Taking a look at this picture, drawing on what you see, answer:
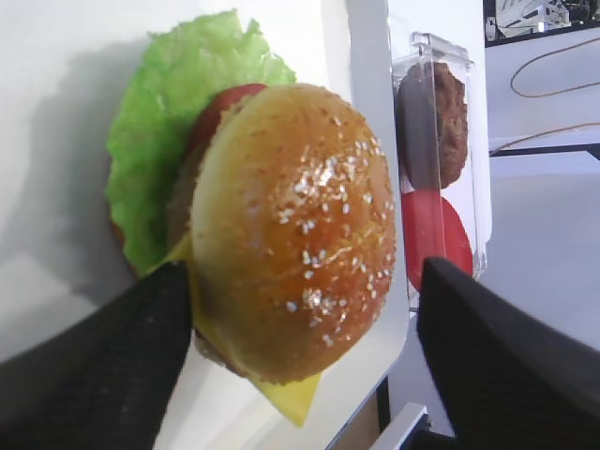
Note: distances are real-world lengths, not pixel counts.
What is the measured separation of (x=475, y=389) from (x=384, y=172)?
74mm

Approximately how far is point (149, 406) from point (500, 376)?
6.7 cm

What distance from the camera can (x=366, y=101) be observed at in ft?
1.021

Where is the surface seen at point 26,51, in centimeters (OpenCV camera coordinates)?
(-7.7, -4.3, 13.0)

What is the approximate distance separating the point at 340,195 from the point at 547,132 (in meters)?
1.187

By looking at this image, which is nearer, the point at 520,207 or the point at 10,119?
the point at 10,119

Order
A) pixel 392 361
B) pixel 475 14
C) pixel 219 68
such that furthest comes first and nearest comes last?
pixel 475 14 → pixel 392 361 → pixel 219 68

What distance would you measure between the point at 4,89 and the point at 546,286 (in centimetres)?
183.0

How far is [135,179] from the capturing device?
0.129 m

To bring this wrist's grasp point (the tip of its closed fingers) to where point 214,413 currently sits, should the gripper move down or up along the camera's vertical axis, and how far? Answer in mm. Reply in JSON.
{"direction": "down", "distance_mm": 59}

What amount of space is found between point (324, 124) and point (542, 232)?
1.717 meters

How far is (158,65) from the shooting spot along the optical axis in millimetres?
135

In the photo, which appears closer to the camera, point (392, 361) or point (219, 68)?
point (219, 68)

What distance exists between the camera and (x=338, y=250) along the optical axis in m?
0.121

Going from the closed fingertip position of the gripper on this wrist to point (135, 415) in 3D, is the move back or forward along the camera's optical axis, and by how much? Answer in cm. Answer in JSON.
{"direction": "back", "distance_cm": 3.5}

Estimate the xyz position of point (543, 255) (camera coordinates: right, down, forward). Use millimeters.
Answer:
(853, 185, 1635)

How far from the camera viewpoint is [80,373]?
6.7 centimetres

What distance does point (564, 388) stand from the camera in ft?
0.202

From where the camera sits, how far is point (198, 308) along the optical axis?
120 mm

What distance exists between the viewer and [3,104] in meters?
0.125

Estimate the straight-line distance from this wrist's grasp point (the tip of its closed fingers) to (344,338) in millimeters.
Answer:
16

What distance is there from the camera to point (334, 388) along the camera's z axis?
26.3 centimetres

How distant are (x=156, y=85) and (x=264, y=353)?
81mm

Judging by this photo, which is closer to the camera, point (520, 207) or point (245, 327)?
point (245, 327)

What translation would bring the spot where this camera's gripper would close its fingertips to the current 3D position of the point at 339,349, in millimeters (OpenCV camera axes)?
(10, 13, 7)

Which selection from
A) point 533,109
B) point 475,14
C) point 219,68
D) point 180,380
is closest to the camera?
point 219,68

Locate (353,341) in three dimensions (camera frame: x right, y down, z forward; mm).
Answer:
(15, 40, 133)
